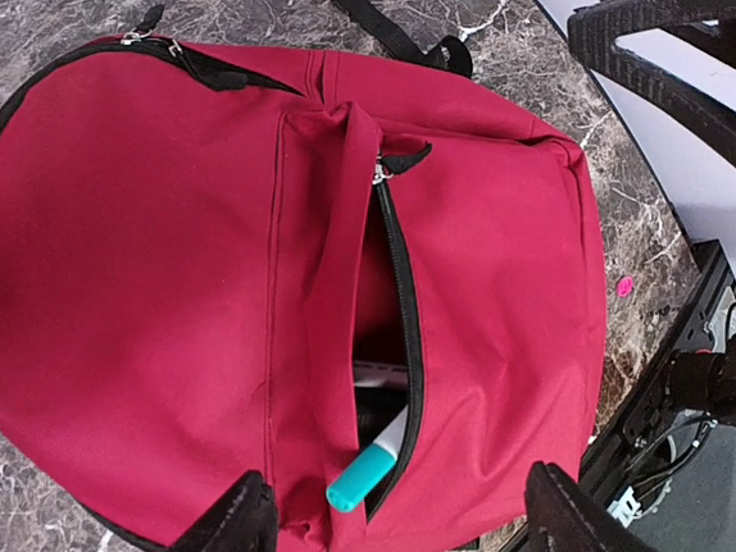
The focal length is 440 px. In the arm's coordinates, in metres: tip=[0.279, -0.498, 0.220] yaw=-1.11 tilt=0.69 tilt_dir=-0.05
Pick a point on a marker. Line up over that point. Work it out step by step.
Marker: at (367, 471)
Going straight down, the gripper lands at: (323, 423)
Offset right in the picture ~ 0.013 m
Offset up in the picture ~ -0.018 m
Picture right, in the arm's axes = (cos(yaw), sin(yaw)) = (cos(-1.11), sin(-1.11)) = (0.445, -0.896)
Picture up, in the arm's axes = (-sin(yaw), cos(yaw)) = (0.896, 0.445)
Move = offset right * picture right + offset up * picture up = 0.013 * (0.445, -0.896) + (-0.018) * (0.896, 0.445) = (-0.010, -0.020) m
Goal = tip + move = (0.279, -0.498) + (-0.010, -0.020) = (0.269, -0.518) m
Distance to move = sqrt((-0.010)**2 + (-0.020)**2) = 0.022 m
Lined up already (within 0.02 m)? 0.022 >= 0.02, so no
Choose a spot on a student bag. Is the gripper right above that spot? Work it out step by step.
Student bag: at (149, 270)
Going straight down, the gripper lands at: (323, 423)
Offset right in the picture ~ -0.078 m
Offset up in the picture ~ 0.064 m
Picture right, in the arm's axes = (cos(yaw), sin(yaw)) = (cos(-1.11), sin(-1.11)) = (0.445, -0.896)
Picture up, in the arm's axes = (-sin(yaw), cos(yaw)) = (0.896, 0.445)
Move = offset right * picture right + offset up * picture up = -0.078 * (0.445, -0.896) + 0.064 * (0.896, 0.445) = (0.023, 0.098) m
Goal = tip + move = (0.279, -0.498) + (0.023, 0.098) = (0.302, -0.400) m
Distance to move = sqrt(0.023**2 + 0.098**2) = 0.101 m
Lined up (within 0.02 m)? 0.101 >= 0.02, so no
